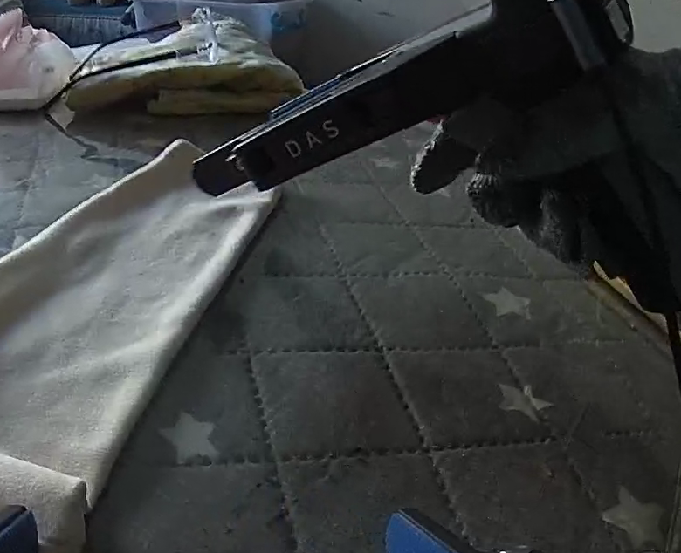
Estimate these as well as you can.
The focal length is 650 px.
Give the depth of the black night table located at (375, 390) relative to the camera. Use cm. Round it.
I can't spot any black night table.
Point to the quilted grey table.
(429, 375)
